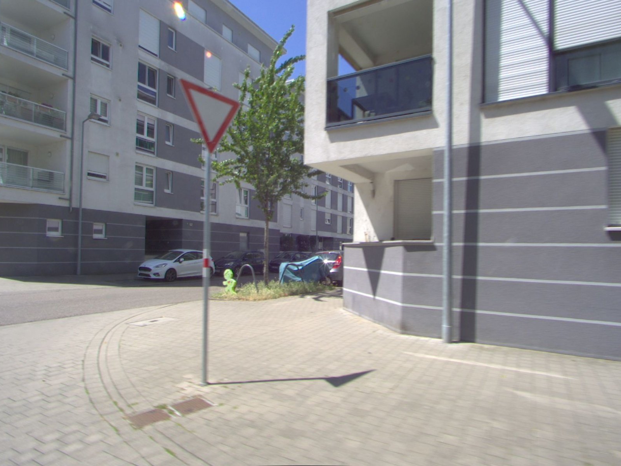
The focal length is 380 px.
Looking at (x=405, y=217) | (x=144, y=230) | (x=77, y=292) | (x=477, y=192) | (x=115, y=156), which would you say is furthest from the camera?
(x=144, y=230)

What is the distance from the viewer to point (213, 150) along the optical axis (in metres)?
4.31

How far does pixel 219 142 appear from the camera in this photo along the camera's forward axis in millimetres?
4358

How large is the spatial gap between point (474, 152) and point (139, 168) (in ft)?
65.4

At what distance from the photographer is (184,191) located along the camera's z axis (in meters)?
24.0

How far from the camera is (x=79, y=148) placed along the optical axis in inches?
723

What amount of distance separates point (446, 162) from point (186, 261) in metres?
14.9

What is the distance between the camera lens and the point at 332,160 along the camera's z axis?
7.33 metres

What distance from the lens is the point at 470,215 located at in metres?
6.07

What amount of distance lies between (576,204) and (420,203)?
387 centimetres

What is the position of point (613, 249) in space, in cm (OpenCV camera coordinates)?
(405, 21, 517)

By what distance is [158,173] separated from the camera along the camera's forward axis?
22.3 m

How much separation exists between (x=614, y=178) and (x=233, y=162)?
10.4 m

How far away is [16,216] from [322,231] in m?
32.4

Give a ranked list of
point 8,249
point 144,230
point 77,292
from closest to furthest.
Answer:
point 77,292
point 8,249
point 144,230

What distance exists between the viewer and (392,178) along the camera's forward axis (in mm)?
9333

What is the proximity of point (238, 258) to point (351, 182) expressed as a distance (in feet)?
45.3

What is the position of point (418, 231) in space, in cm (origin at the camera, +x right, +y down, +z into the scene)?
(256, -3, 912)

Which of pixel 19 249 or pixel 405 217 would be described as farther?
pixel 19 249

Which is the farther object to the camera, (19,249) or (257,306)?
(19,249)

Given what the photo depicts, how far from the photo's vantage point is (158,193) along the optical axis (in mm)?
22305

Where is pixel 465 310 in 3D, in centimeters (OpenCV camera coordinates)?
(244, 118, 603)

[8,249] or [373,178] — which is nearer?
[373,178]
